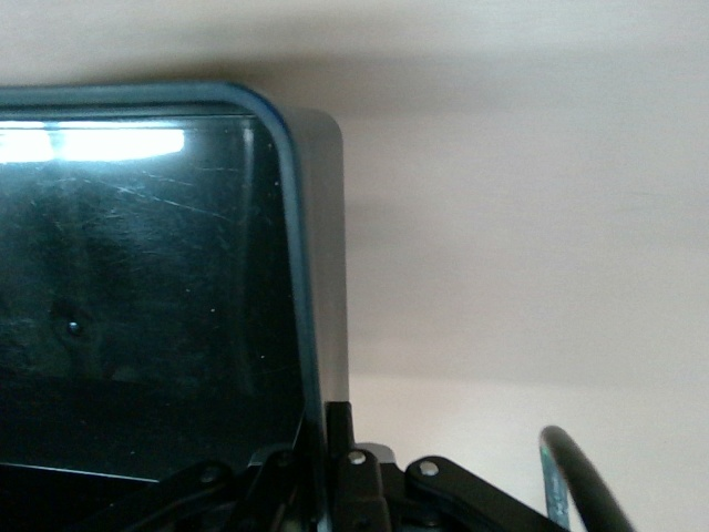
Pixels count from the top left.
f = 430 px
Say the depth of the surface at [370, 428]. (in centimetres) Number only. 42.1
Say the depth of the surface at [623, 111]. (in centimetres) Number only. 25.3
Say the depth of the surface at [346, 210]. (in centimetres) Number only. 30.7
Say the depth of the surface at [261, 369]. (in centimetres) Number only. 22.0
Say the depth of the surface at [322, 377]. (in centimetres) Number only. 12.3
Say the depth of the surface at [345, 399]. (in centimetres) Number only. 18.5
